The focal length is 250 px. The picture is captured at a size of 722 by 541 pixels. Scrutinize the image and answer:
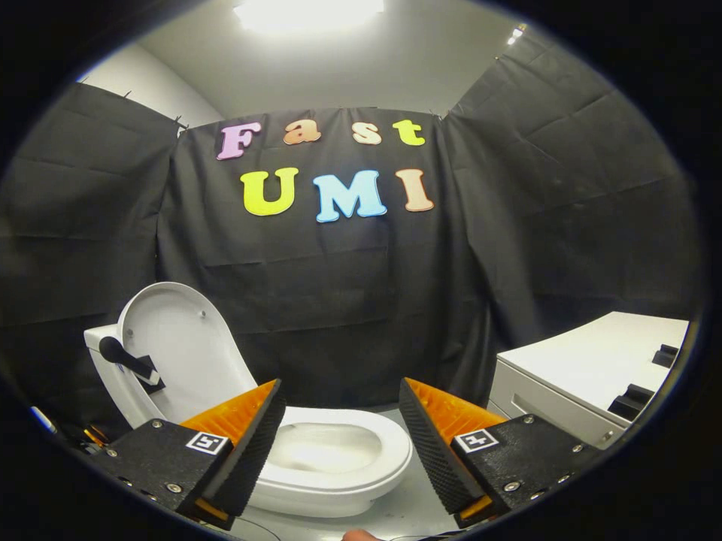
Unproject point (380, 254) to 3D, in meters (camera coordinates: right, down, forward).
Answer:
(0.096, -0.093, 1.230)

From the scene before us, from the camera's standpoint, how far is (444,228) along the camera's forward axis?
1.29 meters

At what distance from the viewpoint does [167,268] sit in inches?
38.74

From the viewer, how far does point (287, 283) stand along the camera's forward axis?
1.15 metres

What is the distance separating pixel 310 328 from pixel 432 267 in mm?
706

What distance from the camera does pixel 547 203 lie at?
0.72 m

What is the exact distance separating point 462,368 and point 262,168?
169.2 centimetres

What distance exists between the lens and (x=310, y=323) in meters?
1.12

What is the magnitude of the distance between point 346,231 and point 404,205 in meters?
0.37

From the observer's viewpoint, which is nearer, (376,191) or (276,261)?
(276,261)

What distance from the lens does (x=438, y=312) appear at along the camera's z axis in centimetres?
122.4

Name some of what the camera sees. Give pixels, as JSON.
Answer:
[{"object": "white cabinet-like box", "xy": [580, 376]}, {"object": "white tank", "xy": [103, 349]}, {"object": "small white toilet", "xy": [340, 473]}, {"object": "black handle", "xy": [131, 363]}]

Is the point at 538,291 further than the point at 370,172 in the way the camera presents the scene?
No

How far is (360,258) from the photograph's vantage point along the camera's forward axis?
1216 mm

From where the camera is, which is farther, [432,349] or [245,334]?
[432,349]

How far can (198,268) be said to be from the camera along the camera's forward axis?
1.06m

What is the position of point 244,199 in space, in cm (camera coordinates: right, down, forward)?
(-64.5, -46.4, 121.5)

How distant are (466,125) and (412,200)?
2.181ft
